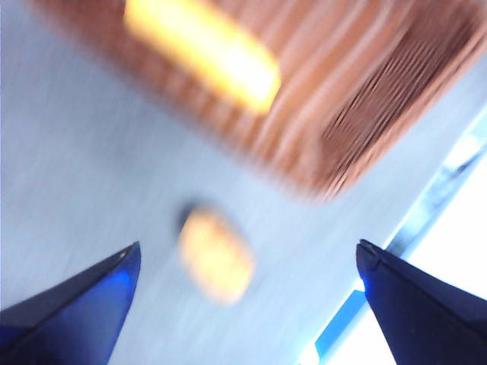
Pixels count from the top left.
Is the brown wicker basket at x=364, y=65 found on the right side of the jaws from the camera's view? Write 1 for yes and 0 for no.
1
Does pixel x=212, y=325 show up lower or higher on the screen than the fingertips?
lower
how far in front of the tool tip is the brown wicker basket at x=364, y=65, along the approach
about 26.8 cm
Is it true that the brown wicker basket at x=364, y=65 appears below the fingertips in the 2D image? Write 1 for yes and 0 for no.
0
